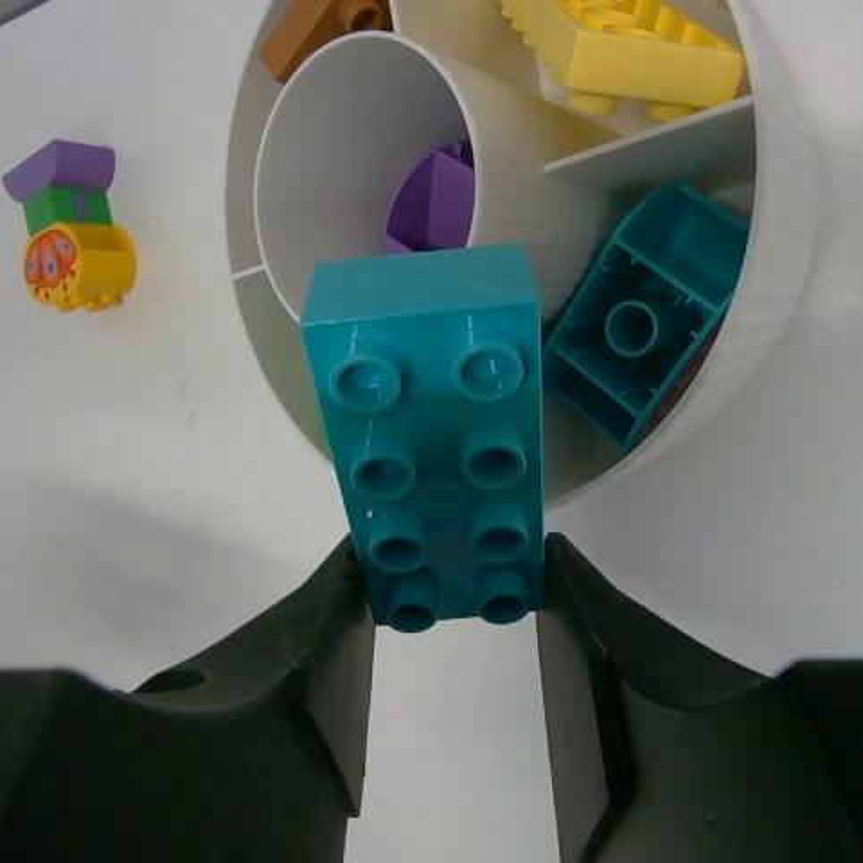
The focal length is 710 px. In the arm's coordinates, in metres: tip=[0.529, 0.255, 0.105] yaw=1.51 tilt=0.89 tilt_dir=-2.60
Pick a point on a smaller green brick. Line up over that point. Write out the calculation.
Smaller green brick: pixel (56, 205)
Where the gripper would land: (651, 463)
Gap right in the picture: about -0.315 m
Gap up in the picture: about 0.113 m
Picture right, in the arm's axes = (cos(yaw), sin(yaw)) = (cos(1.51), sin(1.51)) = (0.061, 0.998)
Picture up, in the arm's axes = (-sin(yaw), cos(yaw)) = (-0.998, 0.061)
Move = gap right * picture right + gap up * picture up = -0.315 * (0.061, 0.998) + 0.113 * (-0.998, 0.061) = (-0.132, -0.307) m
New position = tip + move = (0.529, 0.255) + (-0.132, -0.307) = (0.397, -0.052) m
Distance to move = sqrt((-0.132)^2 + (-0.307)^2) = 0.334 m
Lined up already (within 0.02 m)? 0.334 >= 0.02, so no
